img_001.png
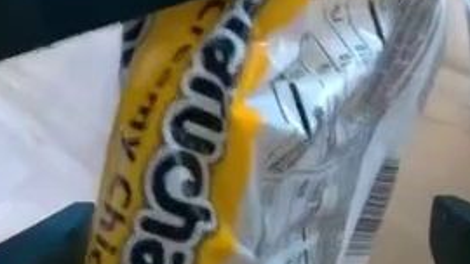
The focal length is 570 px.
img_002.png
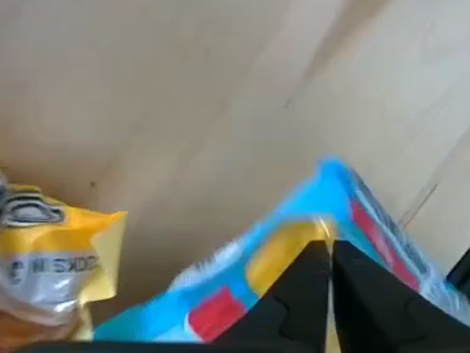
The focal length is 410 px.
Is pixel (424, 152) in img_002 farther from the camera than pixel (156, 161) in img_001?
yes
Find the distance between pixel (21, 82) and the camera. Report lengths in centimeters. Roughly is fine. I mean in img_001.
39
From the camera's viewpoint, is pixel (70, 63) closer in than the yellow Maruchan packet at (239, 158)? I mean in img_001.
no
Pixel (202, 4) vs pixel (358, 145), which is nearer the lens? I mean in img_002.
pixel (202, 4)
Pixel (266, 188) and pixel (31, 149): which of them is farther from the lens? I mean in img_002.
pixel (266, 188)
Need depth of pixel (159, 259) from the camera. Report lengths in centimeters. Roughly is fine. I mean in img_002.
14
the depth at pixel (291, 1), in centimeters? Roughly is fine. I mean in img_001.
8
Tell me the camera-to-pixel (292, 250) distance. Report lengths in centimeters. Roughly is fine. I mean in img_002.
11
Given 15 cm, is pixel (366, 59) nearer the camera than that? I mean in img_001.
yes
